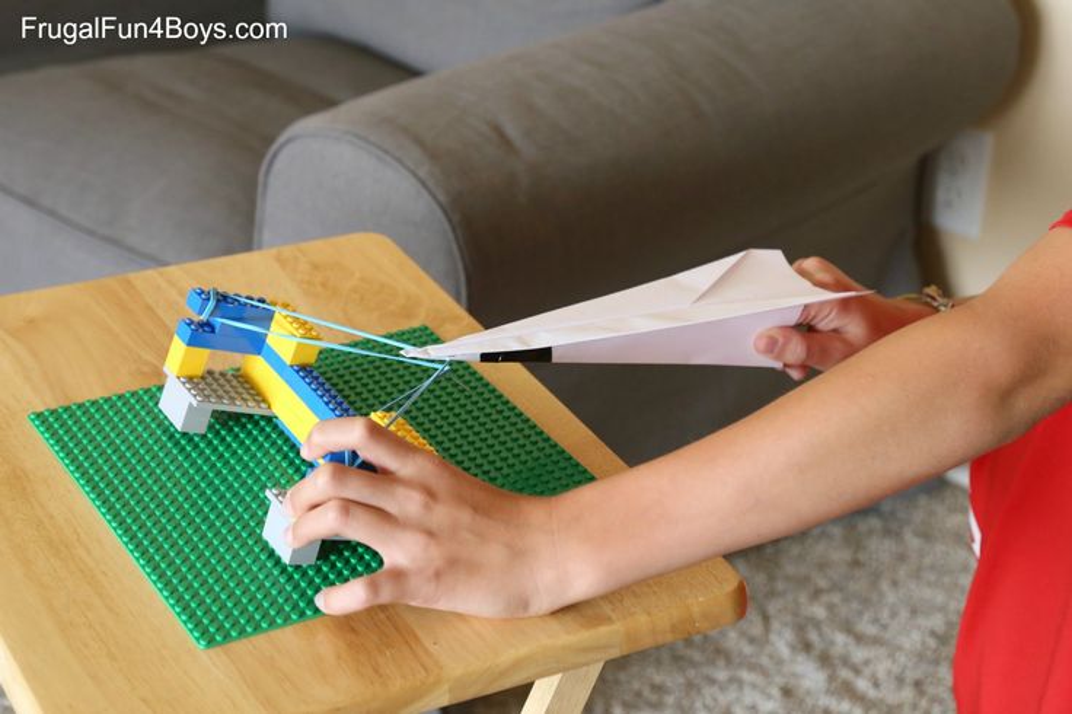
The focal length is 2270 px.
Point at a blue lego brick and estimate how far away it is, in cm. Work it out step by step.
Position in the image: (309, 386)
Edge pixels: (262, 350), (356, 416)
Size in the image = sqrt((356 - 262)**2 + (416 - 350)**2) = 115 px
Real size ~ 6.3 cm
Distance from the camera = focal length * real size / size in the image = 2270 * 6.3 / 115 = 124.4 cm
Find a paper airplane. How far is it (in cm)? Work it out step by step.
Position in the image: (657, 319)
Edge pixels: (408, 354), (862, 293)
Size in the image = sqrt((862 - 408)**2 + (354 - 293)**2) = 458 px
Real size ~ 24.8 cm
Distance from the camera = focal length * real size / size in the image = 2270 * 24.8 / 458 = 122.9 cm
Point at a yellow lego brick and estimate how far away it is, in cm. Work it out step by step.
Position in the image: (278, 397)
Edge pixels: (246, 357), (308, 436)
Size in the image = sqrt((308 - 246)**2 + (436 - 357)**2) = 100 px
Real size ~ 5.6 cm
Distance from the camera = focal length * real size / size in the image = 2270 * 5.6 / 100 = 127.1 cm
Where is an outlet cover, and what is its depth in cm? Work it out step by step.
Position in the image: (959, 184)
Edge pixels: (950, 232), (969, 130)
Size in the image = sqrt((969 - 950)**2 + (232 - 130)**2) = 104 px
Real size ~ 10.8 cm
Distance from the camera = focal length * real size / size in the image = 2270 * 10.8 / 104 = 235.7 cm
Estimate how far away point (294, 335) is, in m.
1.283
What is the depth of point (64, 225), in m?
2.079
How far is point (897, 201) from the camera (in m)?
2.334
